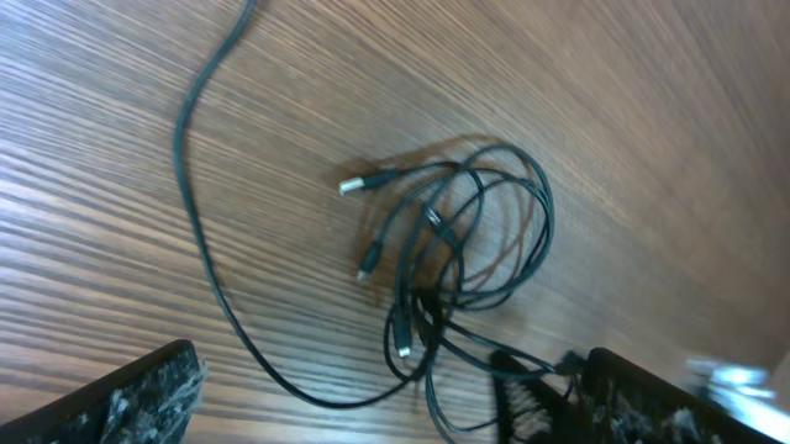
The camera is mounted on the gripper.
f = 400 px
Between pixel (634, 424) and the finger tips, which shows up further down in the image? Pixel (634, 424)
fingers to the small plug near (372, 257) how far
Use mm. Approx. 161 mm
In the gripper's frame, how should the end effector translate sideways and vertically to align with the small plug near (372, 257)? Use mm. Left by 15 mm, down by 60 mm
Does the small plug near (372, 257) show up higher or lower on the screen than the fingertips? Higher
